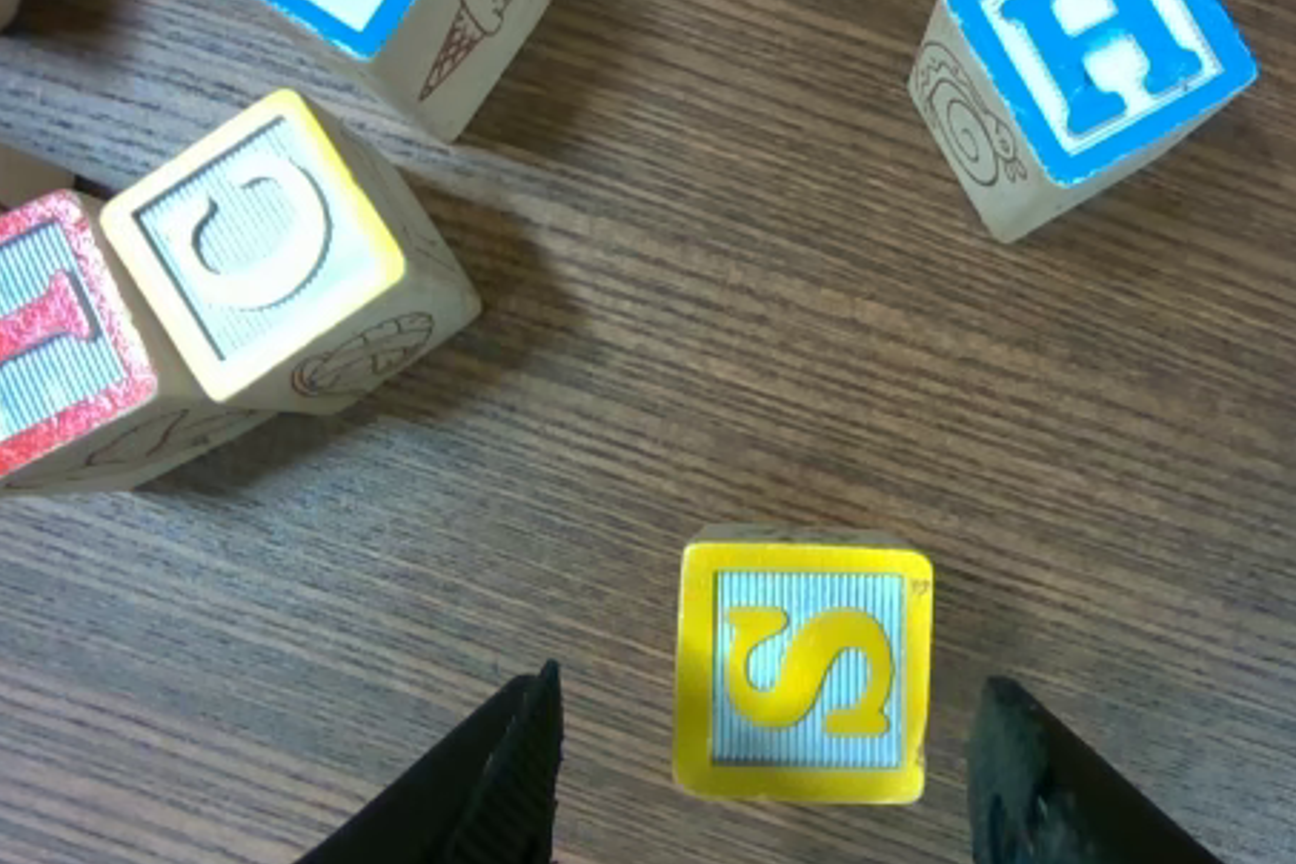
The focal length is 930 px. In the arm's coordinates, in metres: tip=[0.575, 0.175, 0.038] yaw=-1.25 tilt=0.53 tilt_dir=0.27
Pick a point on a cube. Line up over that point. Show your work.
Cube: pixel (1082, 58)
Spot straight below the gripper: (762, 692)
Gap right in the image: about 0.039 m
Gap up in the image: about 0.077 m
Image right, in the arm's axes = (cos(yaw), sin(yaw)) = (cos(-1.25), sin(-1.25)) = (0.315, -0.949)
Image up, in the arm's axes = (-sin(yaw), cos(yaw)) = (0.949, 0.315)
Move = gap right * image right + gap up * image up = 0.039 * (0.315, -0.949) + 0.077 * (0.949, 0.315) = (0.085, -0.013) m
Goal = tip + move = (0.575, 0.175) + (0.085, -0.013) = (0.660, 0.162) m
Length of the move = sqrt(0.085^2 + (-0.013)^2) = 0.086 m
Already lined up (within 0.02 m)? 0.086 >= 0.02, so no
